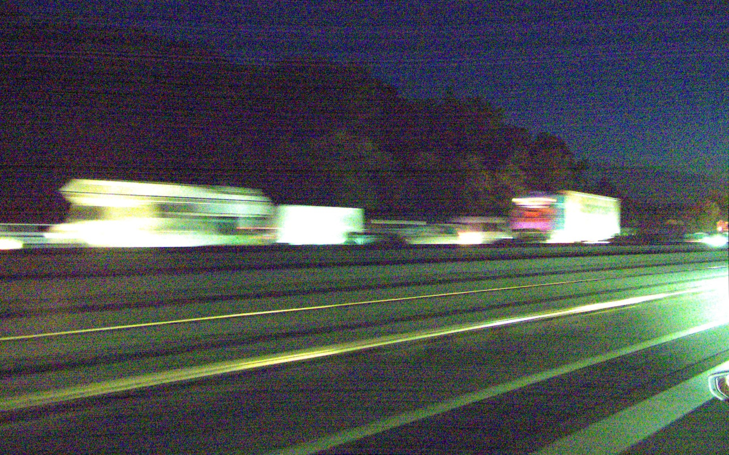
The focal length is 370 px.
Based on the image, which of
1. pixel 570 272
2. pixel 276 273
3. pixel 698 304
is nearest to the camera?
pixel 276 273

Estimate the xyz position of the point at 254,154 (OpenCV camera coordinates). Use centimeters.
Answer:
(-1804, -1167, 5955)

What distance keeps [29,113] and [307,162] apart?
42397 millimetres

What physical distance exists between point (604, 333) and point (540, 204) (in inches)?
794

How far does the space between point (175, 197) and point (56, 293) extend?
15317 millimetres

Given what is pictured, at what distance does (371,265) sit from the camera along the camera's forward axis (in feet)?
11.4

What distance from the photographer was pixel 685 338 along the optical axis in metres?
5.32

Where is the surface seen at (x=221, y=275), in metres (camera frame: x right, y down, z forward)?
(-1.01, 0.30, 2.59)

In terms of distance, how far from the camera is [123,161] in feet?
195

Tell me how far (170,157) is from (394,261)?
6608cm

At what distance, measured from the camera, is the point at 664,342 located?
5106 mm

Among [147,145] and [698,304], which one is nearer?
[698,304]

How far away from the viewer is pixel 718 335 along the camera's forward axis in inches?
218

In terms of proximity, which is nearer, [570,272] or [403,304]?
[403,304]

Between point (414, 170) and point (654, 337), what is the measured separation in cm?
7253

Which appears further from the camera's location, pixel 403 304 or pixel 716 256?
pixel 716 256

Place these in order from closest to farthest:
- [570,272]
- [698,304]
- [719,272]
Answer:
[570,272], [698,304], [719,272]

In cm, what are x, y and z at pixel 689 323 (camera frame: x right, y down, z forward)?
(511, 142, 593)

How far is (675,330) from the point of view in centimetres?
548

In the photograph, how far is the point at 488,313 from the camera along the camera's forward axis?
4061 millimetres

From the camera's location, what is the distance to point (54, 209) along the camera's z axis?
185 feet

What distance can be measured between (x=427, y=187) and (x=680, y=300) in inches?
2704

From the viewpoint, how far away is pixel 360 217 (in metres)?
8.83
